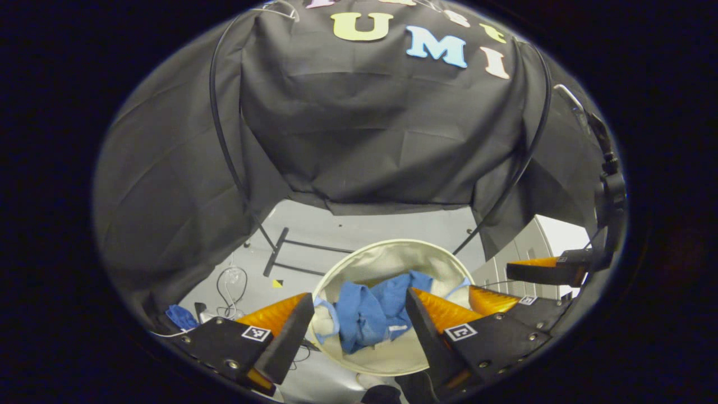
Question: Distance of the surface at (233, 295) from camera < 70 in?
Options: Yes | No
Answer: Yes

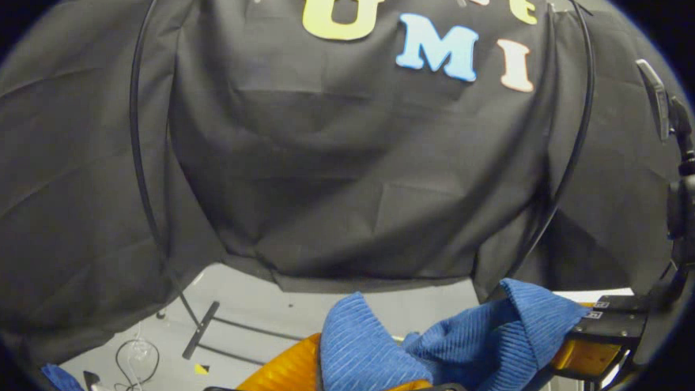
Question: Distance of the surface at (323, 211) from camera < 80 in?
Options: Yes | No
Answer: Yes

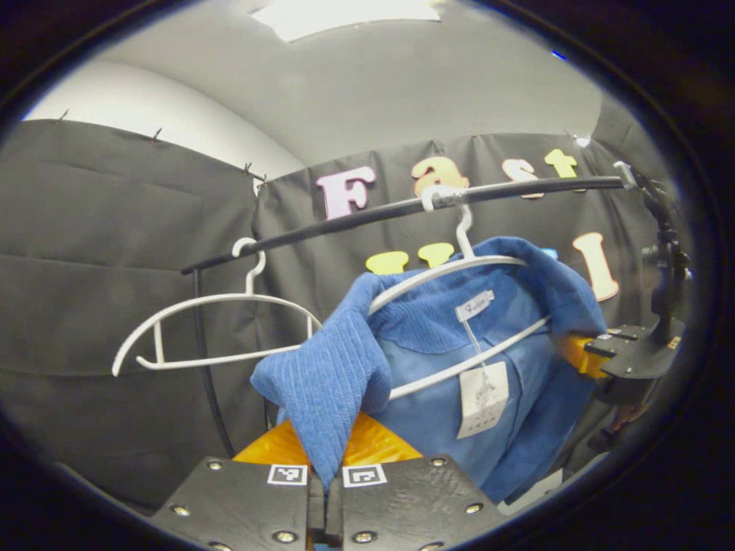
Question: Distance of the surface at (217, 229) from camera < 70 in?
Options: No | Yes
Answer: Yes

